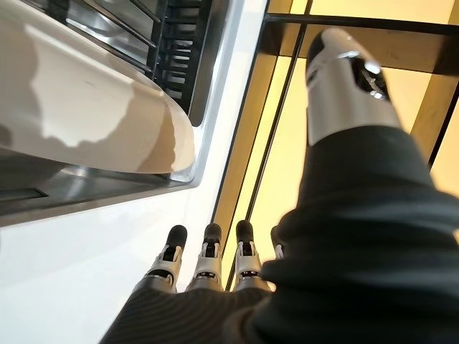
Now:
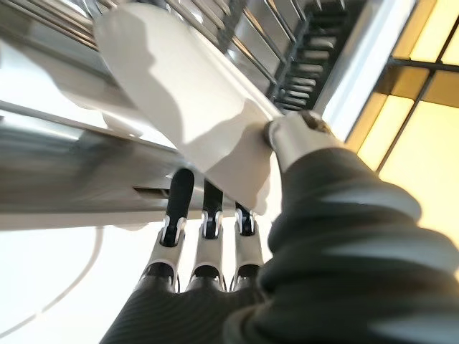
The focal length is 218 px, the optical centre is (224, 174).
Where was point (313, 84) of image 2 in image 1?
[192, 45]
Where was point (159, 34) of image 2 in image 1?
out of view
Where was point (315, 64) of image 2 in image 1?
[190, 23]
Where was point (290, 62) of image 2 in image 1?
[165, 23]
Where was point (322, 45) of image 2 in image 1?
[192, 1]
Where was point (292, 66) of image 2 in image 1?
[170, 27]
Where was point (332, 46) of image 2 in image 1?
[201, 0]
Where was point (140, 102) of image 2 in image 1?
out of view
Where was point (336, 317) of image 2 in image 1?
on the gripper
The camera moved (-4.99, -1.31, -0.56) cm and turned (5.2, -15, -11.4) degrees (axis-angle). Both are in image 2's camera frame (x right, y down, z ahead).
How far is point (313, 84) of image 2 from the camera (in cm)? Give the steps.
In image 1: (192, 45)
Lens distortion: small
With the camera's turn undone = (192, 45) rotated by (-5.2, 15, 11.4) degrees = (273, 71)
Shift in x = 273 - 313 = -40 px
Pixels from centre = 273 - 224 = 49 px
Depth = (focal length · move right - pixels from centre · move ahead) / shift = (218 · (-4.99) - 49 · (-0.56)) / (-40) = (-1087.82 - (-27.44)) / (-40) = -1060.38 / (-40) = 26.5 cm
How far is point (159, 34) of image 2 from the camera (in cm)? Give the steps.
In image 1: out of view, so can't triangulate
Depth ≈ 10.1 cm
